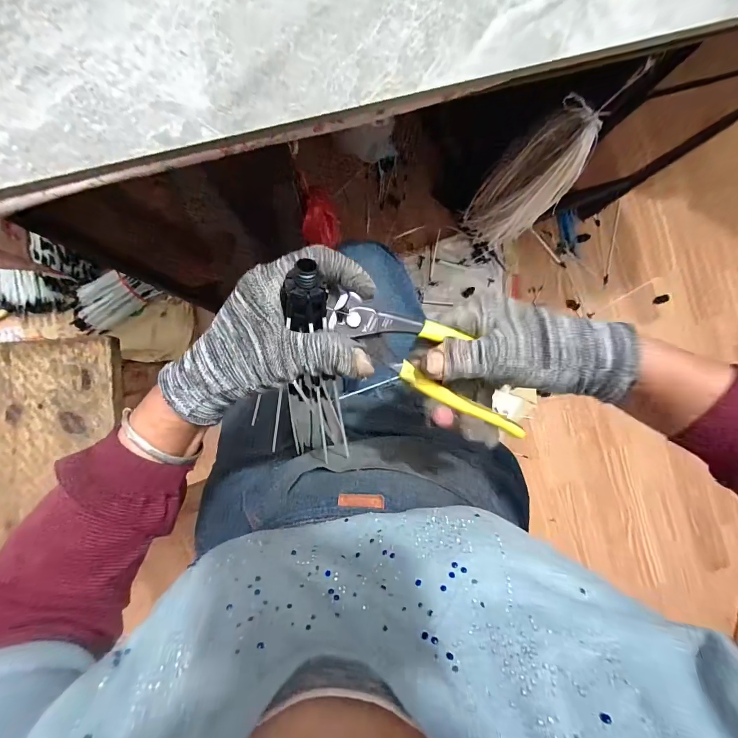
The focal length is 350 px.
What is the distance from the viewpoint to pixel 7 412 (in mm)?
538

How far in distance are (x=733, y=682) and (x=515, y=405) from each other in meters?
0.979

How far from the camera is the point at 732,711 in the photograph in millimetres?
129

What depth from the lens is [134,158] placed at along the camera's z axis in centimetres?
28.6

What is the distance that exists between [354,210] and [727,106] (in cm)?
86.7

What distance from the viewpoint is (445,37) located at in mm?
304

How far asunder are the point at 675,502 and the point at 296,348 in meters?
1.413

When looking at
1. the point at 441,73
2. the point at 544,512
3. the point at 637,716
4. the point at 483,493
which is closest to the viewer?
the point at 637,716

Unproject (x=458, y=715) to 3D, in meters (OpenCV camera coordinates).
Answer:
(0.035, 0.135, 0.137)

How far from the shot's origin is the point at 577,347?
0.704 ft

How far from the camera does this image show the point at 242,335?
0.216 metres

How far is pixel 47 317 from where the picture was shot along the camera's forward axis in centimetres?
101.7

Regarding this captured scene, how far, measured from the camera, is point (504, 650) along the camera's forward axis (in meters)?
0.155

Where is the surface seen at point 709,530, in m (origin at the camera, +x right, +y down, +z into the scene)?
(1.045, 0.494, 1.085)

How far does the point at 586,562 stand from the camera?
44.03 inches

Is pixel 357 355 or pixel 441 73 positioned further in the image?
pixel 441 73

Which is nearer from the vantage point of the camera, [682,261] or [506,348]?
[506,348]

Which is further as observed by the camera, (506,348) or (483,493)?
(483,493)

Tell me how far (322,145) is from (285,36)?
2.781ft

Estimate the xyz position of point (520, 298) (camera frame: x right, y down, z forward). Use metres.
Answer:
(0.477, -0.221, 1.116)

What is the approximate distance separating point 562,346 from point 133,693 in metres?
0.275

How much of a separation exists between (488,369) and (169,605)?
0.232 metres

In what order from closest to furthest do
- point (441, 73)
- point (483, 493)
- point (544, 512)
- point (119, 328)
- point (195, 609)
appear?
point (195, 609)
point (441, 73)
point (483, 493)
point (119, 328)
point (544, 512)
